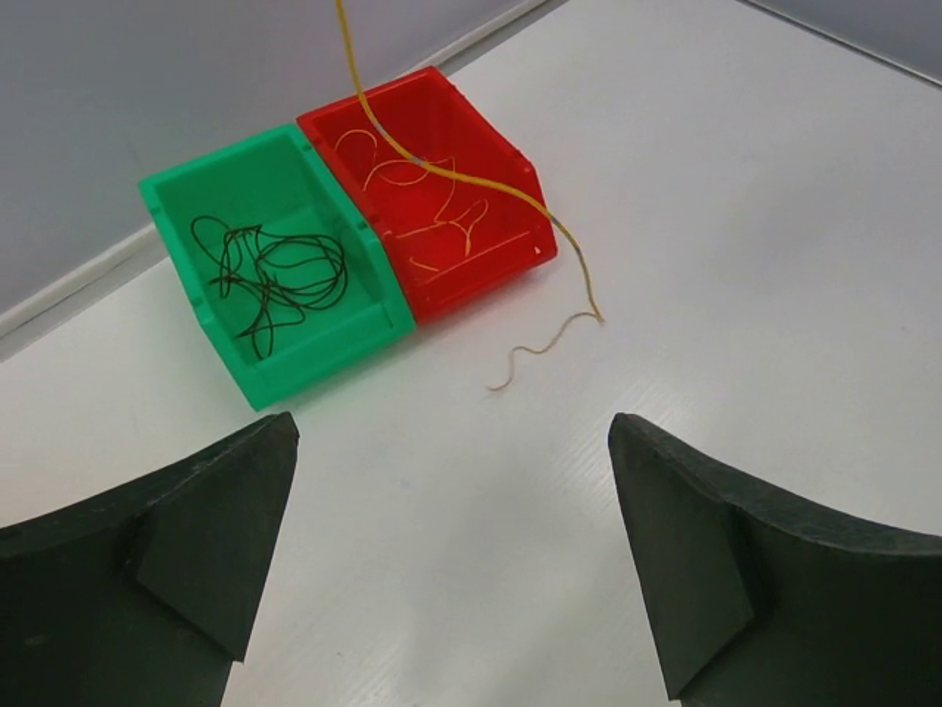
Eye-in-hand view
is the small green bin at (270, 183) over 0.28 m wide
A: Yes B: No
B: No
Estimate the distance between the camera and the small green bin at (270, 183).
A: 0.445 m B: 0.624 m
A: 0.445 m
